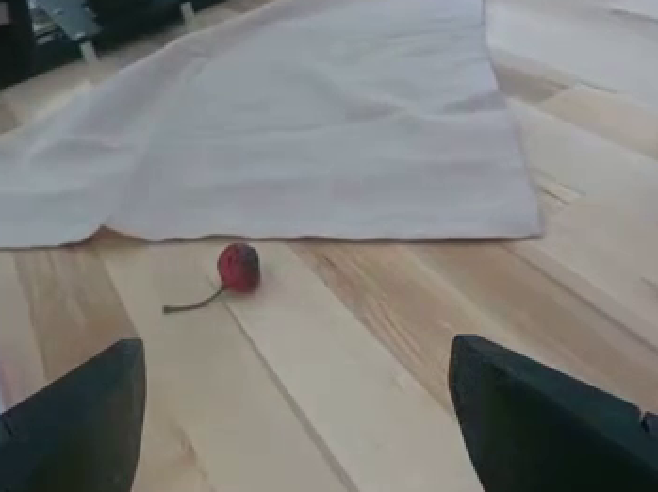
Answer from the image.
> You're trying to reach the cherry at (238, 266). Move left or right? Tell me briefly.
Looks like left.
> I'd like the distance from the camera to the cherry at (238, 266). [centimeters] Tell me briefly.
The camera is 29.2 cm from the cherry at (238, 266).
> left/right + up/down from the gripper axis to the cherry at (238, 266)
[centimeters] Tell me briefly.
You'd move 1.3 cm left and 5.2 cm down.
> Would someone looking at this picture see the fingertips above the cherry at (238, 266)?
No.
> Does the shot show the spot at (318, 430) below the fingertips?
Yes.
